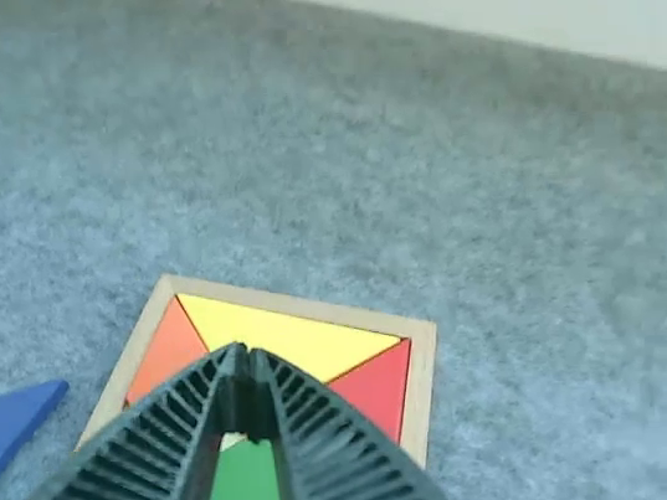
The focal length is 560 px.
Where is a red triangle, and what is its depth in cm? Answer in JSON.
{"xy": [373, 386], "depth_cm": 21.3}
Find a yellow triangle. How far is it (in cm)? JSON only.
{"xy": [326, 349], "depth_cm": 22.4}
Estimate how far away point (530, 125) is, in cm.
33.2
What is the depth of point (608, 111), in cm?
34.3
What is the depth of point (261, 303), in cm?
24.0
